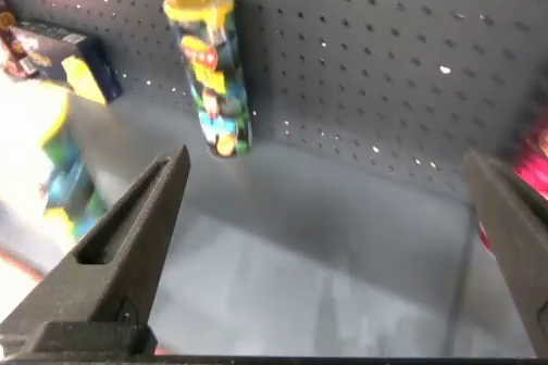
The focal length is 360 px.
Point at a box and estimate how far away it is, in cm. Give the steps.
Pixel: (66, 53)
Edge pixels: (11, 28), (117, 81)
Span in the image = sqrt((117 - 11)^2 + (81 - 28)^2) = 119 px
Actual span ≈ 19.8 cm
Depth = focal length * actual span / span in the image = 360 * 19.8 / 119 = 59.9 cm
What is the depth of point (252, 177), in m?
0.489
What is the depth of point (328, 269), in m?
0.397
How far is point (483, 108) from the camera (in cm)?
36.1
